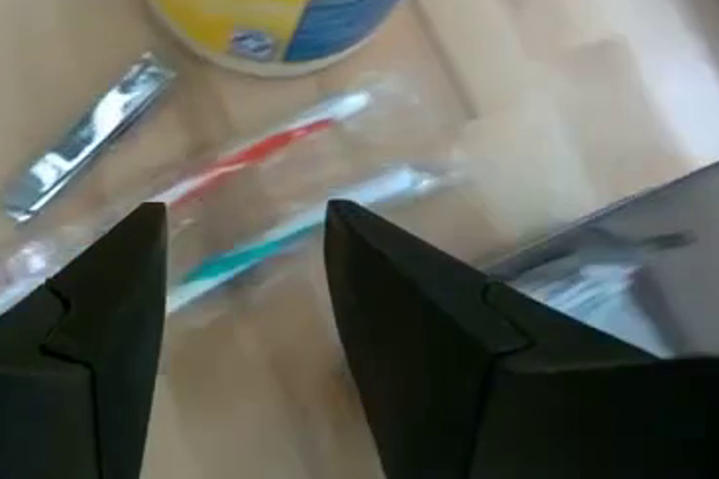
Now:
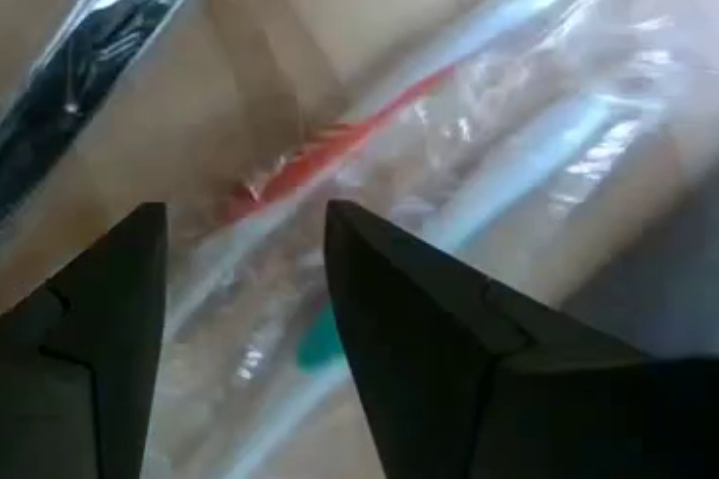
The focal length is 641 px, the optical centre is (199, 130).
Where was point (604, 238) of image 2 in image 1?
hidden
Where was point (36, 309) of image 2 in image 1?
on the gripper
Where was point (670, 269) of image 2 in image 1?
hidden
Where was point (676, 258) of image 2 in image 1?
hidden
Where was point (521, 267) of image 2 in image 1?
hidden
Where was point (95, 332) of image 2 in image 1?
on the gripper
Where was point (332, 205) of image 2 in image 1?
on the gripper
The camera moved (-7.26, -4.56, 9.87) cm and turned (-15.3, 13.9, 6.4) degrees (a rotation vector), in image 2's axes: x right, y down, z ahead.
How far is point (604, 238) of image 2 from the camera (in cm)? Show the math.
Same point in image 1: hidden, so can't triangulate
Estimated depth ≈ 15.1 cm
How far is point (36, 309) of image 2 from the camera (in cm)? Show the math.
Same point in image 1: it moves with the camera, so can't triangulate
Estimated depth ≈ 6.8 cm
